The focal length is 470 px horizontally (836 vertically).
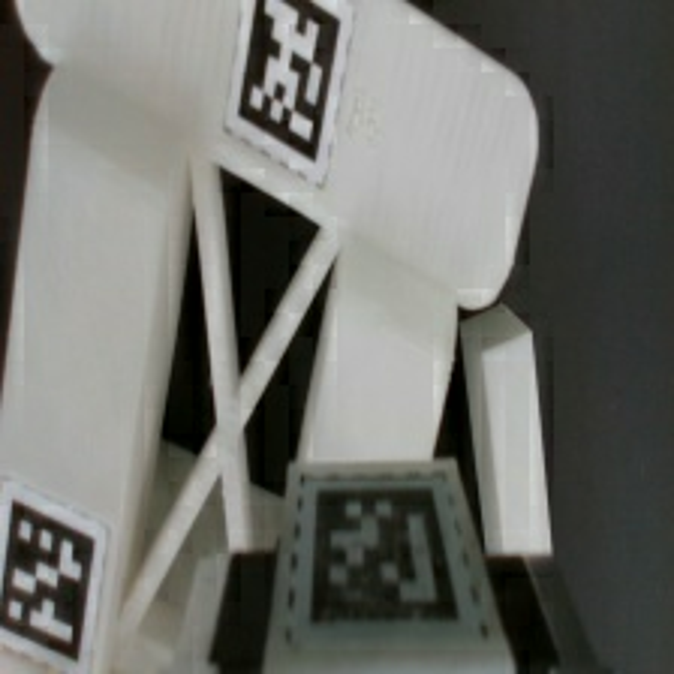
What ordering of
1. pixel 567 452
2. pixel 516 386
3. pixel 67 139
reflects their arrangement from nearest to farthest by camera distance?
1. pixel 67 139
2. pixel 516 386
3. pixel 567 452

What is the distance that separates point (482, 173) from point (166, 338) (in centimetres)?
8.5

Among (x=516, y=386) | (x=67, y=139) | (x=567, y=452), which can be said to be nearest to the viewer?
(x=67, y=139)

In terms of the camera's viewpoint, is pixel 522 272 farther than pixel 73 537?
Yes

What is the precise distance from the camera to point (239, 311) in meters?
0.211

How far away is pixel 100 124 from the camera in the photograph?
0.371ft

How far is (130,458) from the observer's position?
0.117 meters

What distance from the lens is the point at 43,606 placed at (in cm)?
11.8

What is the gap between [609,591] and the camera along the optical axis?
24.5 centimetres

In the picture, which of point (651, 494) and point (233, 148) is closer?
point (233, 148)

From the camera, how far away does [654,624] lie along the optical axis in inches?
9.81

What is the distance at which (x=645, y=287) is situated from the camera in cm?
22.2

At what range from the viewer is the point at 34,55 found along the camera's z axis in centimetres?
19.2

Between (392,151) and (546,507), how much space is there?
134 millimetres

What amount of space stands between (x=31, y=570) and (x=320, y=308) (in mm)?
123

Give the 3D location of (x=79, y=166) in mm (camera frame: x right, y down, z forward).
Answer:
(-60, -21, 110)

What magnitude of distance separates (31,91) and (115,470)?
128 millimetres

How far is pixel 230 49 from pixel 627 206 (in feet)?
0.608

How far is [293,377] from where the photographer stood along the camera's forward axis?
217 millimetres

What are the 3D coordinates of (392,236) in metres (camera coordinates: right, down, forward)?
(0.013, -0.014, 0.122)

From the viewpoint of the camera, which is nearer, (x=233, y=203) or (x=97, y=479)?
(x=97, y=479)

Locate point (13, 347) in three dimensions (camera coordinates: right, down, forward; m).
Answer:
(-0.078, 0.002, 0.113)

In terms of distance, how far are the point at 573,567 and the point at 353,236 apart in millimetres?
184
